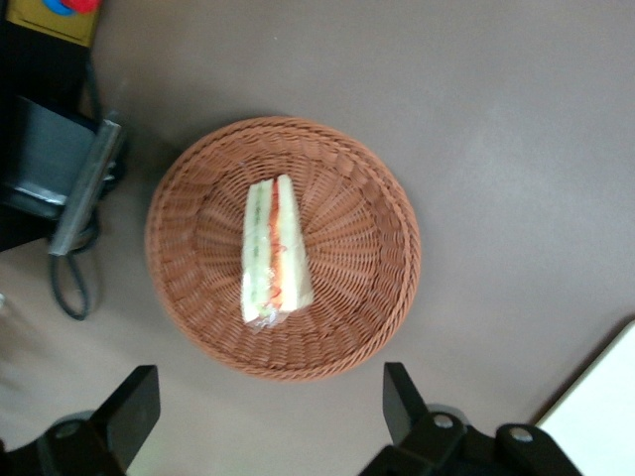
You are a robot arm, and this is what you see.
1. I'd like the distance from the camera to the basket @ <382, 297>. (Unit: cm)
43.1 centimetres
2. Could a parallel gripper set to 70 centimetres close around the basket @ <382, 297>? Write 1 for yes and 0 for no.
1
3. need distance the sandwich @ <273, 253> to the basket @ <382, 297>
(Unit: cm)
14.4 centimetres
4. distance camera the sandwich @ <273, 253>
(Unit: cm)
35.8 centimetres
